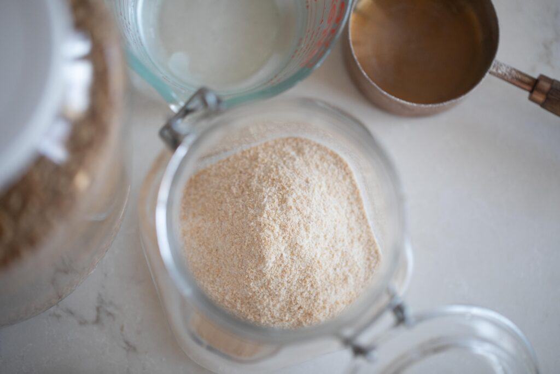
Operator: Find the true width of the flour in jar at (279, 233). (Unit: inches)
Robot: 3.6
Operator: will need to grip the jar rim at (254, 328), how wide is it
(Unit: inches)
Robot: 4.0
